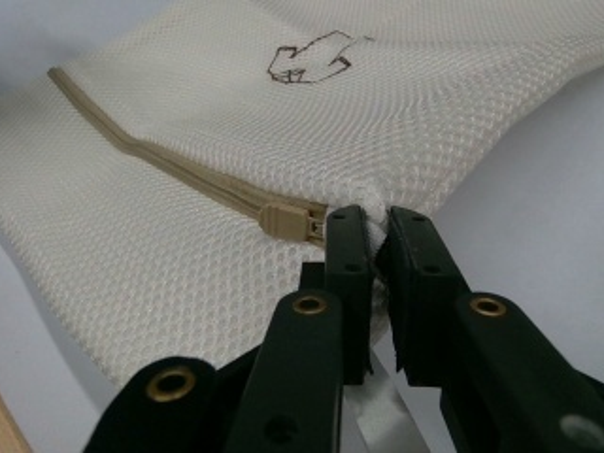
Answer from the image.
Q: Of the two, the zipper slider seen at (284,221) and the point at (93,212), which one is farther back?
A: point at (93,212)
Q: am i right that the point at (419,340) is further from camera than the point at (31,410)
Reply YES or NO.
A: NO
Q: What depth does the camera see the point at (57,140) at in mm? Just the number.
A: 242
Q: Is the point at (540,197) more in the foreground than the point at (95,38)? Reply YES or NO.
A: YES
